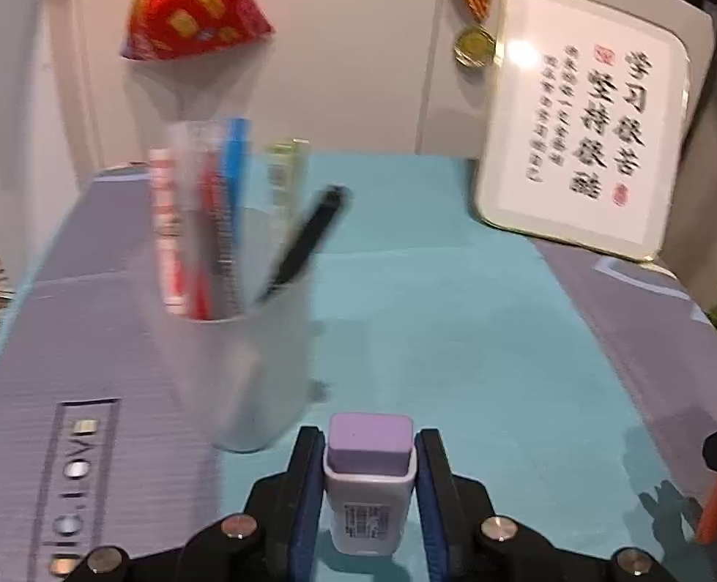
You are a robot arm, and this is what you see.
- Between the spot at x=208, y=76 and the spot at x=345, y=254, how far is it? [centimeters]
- 42.9 cm.
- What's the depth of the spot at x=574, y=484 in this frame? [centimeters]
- 20.3 cm.
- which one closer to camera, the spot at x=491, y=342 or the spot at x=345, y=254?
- The spot at x=491, y=342.
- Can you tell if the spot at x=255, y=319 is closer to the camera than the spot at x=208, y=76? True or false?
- True.
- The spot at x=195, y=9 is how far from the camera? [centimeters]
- 40.6 cm.
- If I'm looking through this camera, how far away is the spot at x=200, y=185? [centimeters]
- 17.9 cm.
